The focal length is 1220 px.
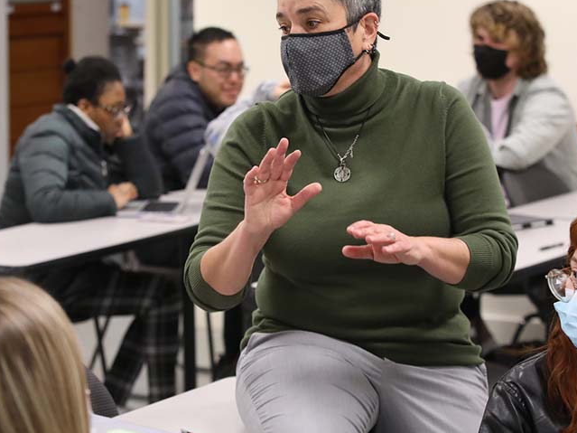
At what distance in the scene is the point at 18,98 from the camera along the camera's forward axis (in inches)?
290

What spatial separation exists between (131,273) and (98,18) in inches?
155

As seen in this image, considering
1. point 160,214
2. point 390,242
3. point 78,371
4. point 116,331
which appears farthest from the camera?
point 116,331

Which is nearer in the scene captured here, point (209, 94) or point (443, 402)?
point (443, 402)

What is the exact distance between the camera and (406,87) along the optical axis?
230 centimetres

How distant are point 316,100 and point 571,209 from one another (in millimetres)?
2128

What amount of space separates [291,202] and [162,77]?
508cm

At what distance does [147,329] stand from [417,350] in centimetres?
194

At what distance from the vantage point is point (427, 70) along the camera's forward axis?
10.6ft

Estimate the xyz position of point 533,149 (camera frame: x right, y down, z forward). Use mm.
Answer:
(887, -242, 4438)

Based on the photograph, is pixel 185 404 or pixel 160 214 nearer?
pixel 185 404

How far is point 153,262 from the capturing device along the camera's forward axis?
429 centimetres

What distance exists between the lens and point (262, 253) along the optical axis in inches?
90.5

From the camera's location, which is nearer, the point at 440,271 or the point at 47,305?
the point at 47,305

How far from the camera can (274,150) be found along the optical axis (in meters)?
2.01

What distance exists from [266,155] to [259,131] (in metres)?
0.28

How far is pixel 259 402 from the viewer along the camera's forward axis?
212cm

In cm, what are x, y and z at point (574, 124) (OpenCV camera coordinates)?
(107, -34, 456)

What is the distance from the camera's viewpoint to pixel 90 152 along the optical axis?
408 cm

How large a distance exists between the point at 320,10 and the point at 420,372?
69 centimetres

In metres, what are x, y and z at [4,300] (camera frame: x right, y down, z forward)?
(-0.27, 0.08, 1.15)

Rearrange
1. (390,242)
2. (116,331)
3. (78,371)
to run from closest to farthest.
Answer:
(78,371)
(390,242)
(116,331)

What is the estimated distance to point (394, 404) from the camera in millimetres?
2209
